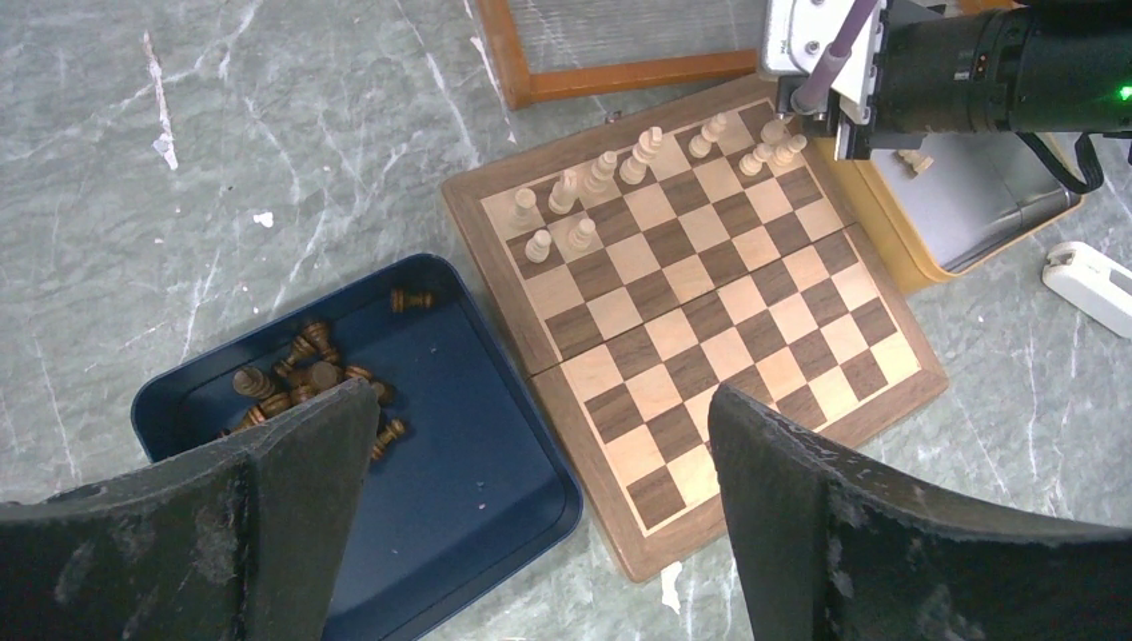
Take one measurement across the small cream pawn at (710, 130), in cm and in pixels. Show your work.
True span ~ 3.9 cm
Opposite edges: (693, 157), (722, 113)
Apparent span = sqrt((722 - 693)**2 + (157 - 113)**2) = 53 px
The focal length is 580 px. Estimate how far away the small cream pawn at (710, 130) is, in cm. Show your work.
Distance = focal length * true span / apparent span = 580 * 3.9 / 53 = 42.7 cm
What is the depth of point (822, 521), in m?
0.08
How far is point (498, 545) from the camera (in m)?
0.36
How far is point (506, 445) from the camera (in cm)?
37.5
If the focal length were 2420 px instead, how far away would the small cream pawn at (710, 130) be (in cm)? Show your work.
Distance = focal length * true span / apparent span = 2420 * 3.9 / 53 = 178.1 cm
